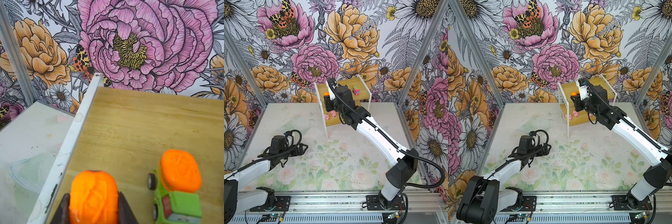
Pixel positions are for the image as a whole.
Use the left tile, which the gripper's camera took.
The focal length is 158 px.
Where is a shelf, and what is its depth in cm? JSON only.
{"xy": [190, 128], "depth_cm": 18.6}
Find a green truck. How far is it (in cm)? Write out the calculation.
Location: (93, 208)
Opposite edges: (68, 207), (117, 207)
Size in pixels = 117 - 68 = 49 px
Real size ≈ 2.3 cm
Distance from the camera = focal length × real size / size in pixels = 158 × 2.3 / 49 = 7.4 cm
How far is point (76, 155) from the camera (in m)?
0.17
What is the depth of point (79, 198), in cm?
7.3
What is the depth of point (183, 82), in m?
0.40
